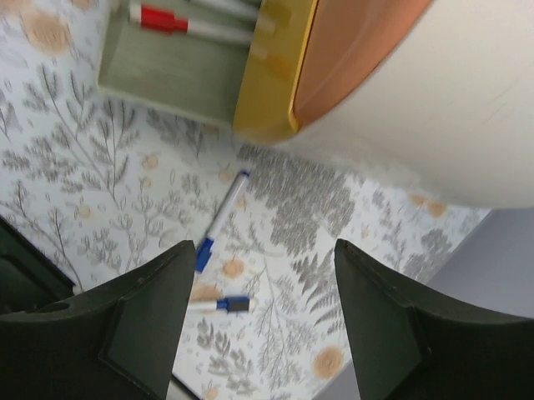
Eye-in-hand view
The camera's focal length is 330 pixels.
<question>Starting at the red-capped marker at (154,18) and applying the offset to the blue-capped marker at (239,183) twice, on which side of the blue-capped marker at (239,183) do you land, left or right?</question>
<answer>right</answer>
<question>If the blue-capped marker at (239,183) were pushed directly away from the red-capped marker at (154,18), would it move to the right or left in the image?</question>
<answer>right</answer>
